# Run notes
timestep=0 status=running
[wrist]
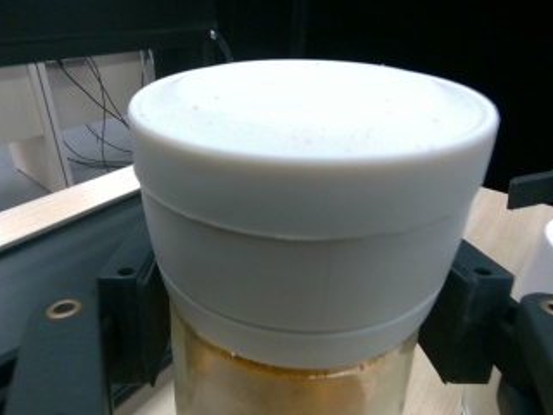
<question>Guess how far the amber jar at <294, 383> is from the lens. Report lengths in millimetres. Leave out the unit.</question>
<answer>66</answer>
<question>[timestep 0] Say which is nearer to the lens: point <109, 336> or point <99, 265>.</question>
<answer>point <109, 336></answer>
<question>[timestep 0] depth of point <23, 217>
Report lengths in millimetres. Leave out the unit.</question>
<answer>386</answer>
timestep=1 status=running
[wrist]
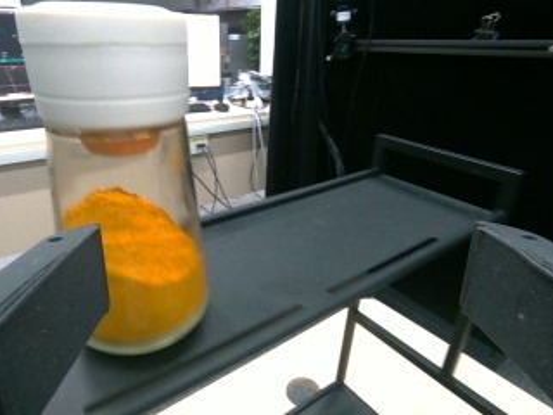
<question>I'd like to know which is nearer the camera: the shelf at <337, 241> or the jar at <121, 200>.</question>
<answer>jar</answer>
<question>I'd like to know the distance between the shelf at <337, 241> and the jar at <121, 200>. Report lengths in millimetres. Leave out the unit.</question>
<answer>162</answer>
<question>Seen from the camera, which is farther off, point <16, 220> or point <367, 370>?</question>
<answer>point <16, 220></answer>
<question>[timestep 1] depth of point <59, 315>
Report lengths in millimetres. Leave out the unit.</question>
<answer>70</answer>
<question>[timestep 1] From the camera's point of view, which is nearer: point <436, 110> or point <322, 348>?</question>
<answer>point <322, 348></answer>
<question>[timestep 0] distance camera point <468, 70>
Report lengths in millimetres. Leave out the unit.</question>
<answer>941</answer>
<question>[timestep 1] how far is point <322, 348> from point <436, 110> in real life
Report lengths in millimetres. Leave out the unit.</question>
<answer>826</answer>
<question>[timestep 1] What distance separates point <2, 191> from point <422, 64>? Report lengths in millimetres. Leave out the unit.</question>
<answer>1455</answer>
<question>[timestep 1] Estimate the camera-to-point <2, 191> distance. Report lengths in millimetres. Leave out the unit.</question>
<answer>1260</answer>
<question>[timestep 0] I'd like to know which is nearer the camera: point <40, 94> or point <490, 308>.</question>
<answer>point <490, 308></answer>
